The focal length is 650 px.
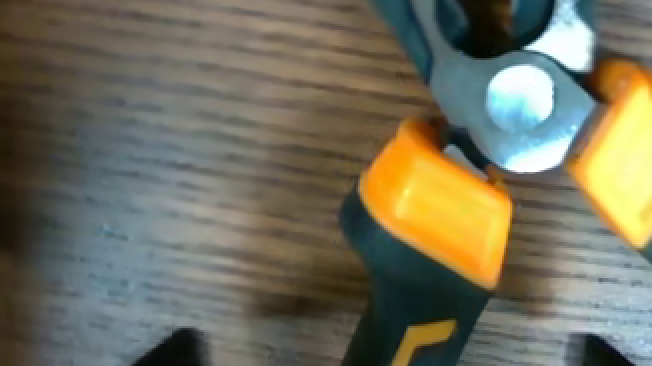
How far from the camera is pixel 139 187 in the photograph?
10.4 centimetres

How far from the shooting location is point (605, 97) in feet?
0.250

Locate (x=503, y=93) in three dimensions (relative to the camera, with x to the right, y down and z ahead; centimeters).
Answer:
(2.1, -1.1, 7.6)

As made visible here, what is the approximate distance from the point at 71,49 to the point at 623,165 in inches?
3.05

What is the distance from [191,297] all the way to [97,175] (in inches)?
0.98

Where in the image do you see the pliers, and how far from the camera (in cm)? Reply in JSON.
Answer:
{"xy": [527, 115], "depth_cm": 7.6}

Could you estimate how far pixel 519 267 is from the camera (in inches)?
4.04

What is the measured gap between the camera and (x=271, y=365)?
115mm

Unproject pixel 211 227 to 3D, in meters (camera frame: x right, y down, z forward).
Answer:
(-0.018, 0.007, 0.106)

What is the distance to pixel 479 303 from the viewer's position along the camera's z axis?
0.085 metres

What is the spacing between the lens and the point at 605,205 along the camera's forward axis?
78 mm

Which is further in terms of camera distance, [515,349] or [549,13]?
[515,349]

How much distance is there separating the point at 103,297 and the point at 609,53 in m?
0.089

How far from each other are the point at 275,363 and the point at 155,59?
5.5 cm

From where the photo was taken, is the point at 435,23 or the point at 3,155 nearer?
the point at 435,23

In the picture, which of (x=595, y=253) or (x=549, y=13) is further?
(x=595, y=253)

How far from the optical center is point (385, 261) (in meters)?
0.084

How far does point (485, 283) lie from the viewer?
8.3 cm
